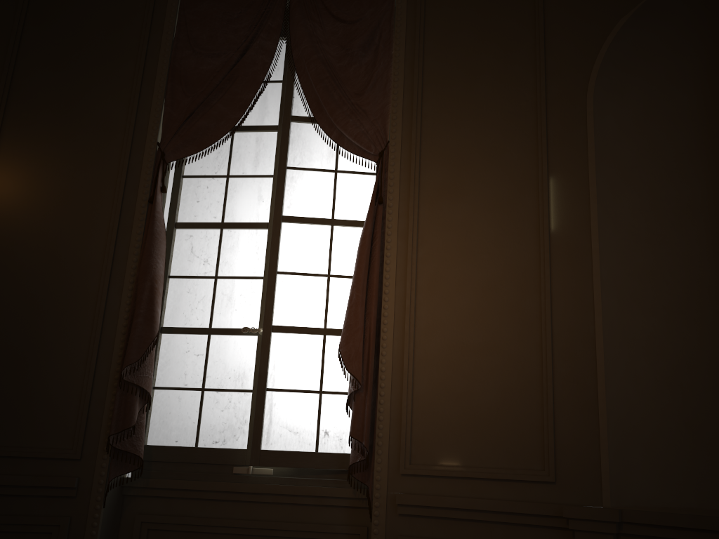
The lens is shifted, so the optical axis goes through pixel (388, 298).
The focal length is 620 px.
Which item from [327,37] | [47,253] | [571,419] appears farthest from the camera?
[327,37]

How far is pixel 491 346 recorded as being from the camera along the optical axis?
284cm

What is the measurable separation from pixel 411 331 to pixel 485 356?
0.38m

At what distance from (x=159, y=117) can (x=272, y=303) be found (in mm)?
1259

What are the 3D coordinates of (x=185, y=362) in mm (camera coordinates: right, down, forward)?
(-1108, 351, 3405)

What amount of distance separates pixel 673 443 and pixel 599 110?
1.53 m

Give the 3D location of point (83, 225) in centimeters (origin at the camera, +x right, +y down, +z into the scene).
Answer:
(-162, -38, 330)

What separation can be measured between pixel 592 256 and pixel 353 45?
1.81 m

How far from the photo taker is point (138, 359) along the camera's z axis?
9.89 ft

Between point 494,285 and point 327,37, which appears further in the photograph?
point 327,37

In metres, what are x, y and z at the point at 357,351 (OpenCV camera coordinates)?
(-0.15, 0.25, 2.98)

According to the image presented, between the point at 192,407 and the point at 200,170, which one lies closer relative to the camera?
the point at 192,407

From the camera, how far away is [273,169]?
3.65 meters

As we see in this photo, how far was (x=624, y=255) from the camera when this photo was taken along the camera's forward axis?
2.81m

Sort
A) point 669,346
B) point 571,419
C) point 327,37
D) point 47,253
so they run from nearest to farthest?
point 571,419 < point 669,346 < point 47,253 < point 327,37

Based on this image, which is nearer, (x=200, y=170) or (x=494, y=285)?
(x=494, y=285)

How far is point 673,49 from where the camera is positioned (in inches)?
117

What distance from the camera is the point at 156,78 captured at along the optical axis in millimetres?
3563

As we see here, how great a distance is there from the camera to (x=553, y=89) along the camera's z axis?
3.00m

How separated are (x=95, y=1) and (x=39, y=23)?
34 cm

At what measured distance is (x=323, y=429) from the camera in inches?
125

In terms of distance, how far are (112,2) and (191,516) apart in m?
2.95

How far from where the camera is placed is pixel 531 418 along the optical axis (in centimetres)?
267
